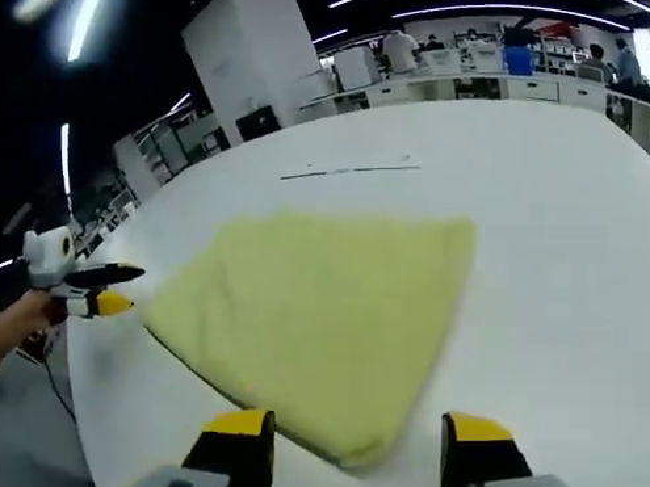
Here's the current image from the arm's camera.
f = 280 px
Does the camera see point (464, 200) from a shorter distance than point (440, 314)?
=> nope
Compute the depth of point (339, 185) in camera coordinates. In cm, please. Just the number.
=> 41.4
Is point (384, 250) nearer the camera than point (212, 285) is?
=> yep
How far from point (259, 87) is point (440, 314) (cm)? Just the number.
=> 297.1
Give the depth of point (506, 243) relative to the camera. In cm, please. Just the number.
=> 20.2
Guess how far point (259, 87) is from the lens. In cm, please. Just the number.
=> 249.0
